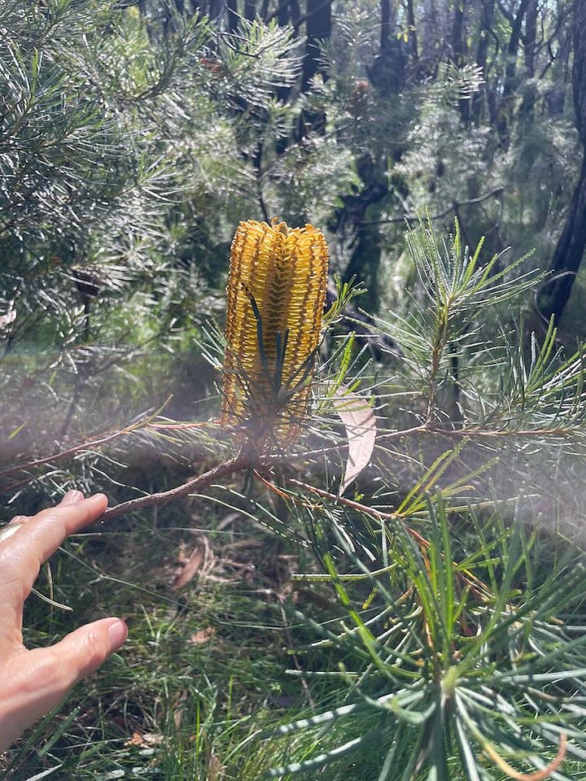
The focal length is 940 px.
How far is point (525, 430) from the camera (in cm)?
71.8
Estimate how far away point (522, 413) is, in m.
0.706
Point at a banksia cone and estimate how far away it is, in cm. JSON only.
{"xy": [272, 329], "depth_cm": 66.9}
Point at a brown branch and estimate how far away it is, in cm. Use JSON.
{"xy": [181, 489], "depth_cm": 67.7}
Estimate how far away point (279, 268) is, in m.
0.653
